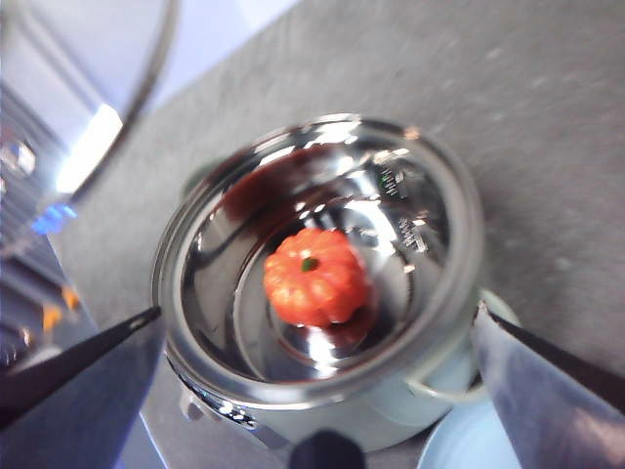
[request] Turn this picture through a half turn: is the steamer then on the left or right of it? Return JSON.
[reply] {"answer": "left"}
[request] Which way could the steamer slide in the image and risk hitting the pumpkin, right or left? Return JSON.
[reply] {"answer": "left"}
